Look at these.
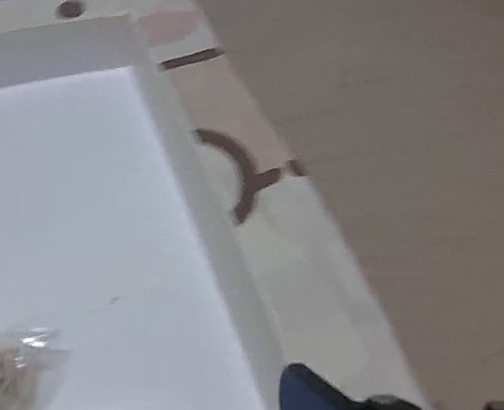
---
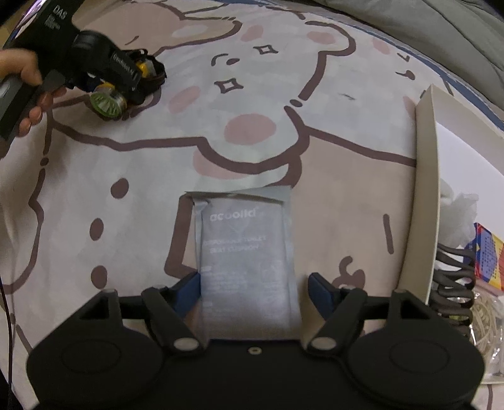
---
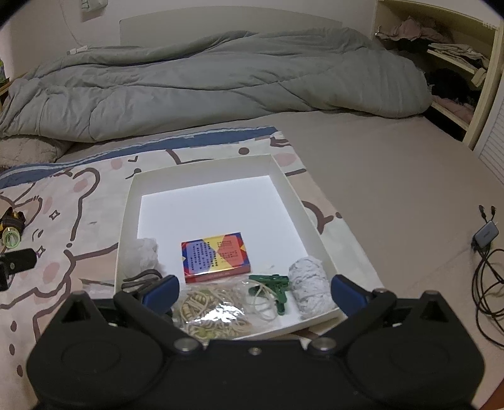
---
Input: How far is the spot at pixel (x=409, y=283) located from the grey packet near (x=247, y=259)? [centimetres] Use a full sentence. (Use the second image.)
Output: The vector from the spot at pixel (x=409, y=283) to the grey packet near (x=247, y=259) has a length of 12.6cm.
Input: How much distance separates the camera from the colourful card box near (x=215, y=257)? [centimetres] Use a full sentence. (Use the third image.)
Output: The estimated depth of the colourful card box near (x=215, y=257) from the camera is 31.5cm.
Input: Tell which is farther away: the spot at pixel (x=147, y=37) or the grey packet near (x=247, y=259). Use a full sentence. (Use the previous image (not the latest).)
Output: Comparing how far the spot at pixel (x=147, y=37) and the grey packet near (x=247, y=259) are from the camera, the farther is the spot at pixel (x=147, y=37).
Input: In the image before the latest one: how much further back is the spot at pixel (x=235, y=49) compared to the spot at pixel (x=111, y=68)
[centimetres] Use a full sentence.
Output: Relative to the camera, the spot at pixel (x=235, y=49) is deeper than the spot at pixel (x=111, y=68) by 12.5cm.
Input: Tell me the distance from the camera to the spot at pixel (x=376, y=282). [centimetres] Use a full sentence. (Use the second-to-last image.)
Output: The distance from the camera to the spot at pixel (x=376, y=282) comes out to 17.0cm.
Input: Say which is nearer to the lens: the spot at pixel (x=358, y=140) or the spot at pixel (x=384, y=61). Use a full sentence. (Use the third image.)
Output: Measured from the camera, the closer of the spot at pixel (x=358, y=140) and the spot at pixel (x=384, y=61) is the spot at pixel (x=358, y=140).
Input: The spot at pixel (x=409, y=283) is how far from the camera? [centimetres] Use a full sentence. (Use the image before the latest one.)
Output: The range from the camera to the spot at pixel (x=409, y=283) is 14.7cm.
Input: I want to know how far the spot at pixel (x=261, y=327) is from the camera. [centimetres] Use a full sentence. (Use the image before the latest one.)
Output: The spot at pixel (x=261, y=327) sits 14.3cm from the camera.
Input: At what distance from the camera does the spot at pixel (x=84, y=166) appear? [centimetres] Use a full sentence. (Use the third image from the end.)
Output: From where the picture was taken, the spot at pixel (x=84, y=166) is about 35.9cm away.
